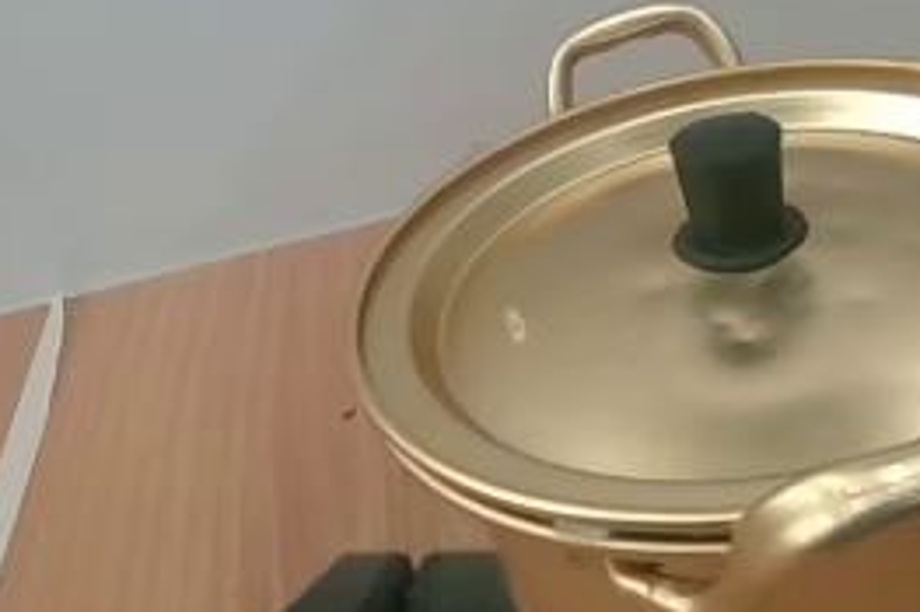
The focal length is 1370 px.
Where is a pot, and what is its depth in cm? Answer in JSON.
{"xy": [767, 351], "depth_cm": 25.8}
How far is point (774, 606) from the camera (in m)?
0.240
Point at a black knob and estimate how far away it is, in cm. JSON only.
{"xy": [743, 229], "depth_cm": 27.9}
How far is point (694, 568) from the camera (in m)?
0.231
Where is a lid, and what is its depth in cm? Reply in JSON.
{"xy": [617, 333], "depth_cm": 27.4}
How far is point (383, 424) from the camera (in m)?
0.263
